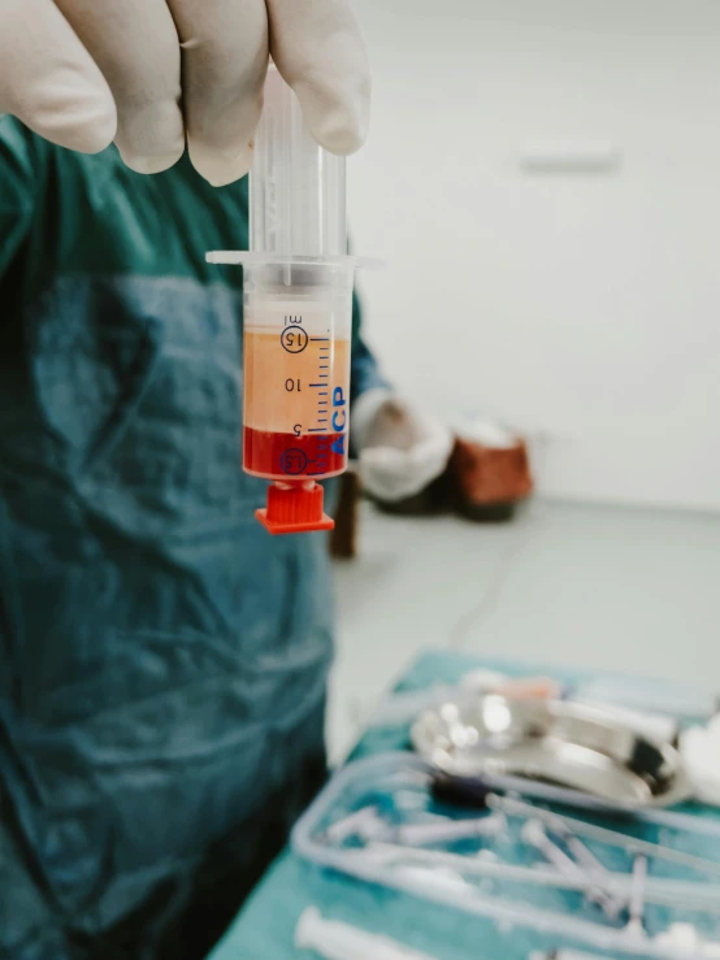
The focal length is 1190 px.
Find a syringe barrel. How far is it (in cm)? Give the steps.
Position in the image: (295, 370)
Opposite edges: (293, 480), (300, 266)
Apparent size = √((300 − 293)² + (480 − 266)²) = 214 px
Real size ≈ 5.4 cm
Depth = focal length × real size ÷ apparent size = 1190 × 5.4 ÷ 214 = 30.0 cm
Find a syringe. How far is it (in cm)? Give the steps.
Position in the image: (294, 315)
Opposite edges: (270, 65), (298, 529)
Apparent size = √((298 − 270)² + (529 − 65)²) = 465 px
Real size ≈ 11.9 cm
Depth = focal length × real size ÷ apparent size = 1190 × 11.9 ÷ 465 = 30.5 cm
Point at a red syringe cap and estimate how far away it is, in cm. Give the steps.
Position in the image: (295, 509)
Opposite edges: (256, 511), (330, 517)
Apparent size = √((330 − 256)² + (517 − 511)²) = 74 px
Real size ≈ 1.9 cm
Depth = focal length × real size ÷ apparent size = 1190 × 1.9 ÷ 74 = 30.6 cm
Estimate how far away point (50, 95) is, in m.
0.27
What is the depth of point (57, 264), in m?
0.44
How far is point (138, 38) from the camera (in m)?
0.28
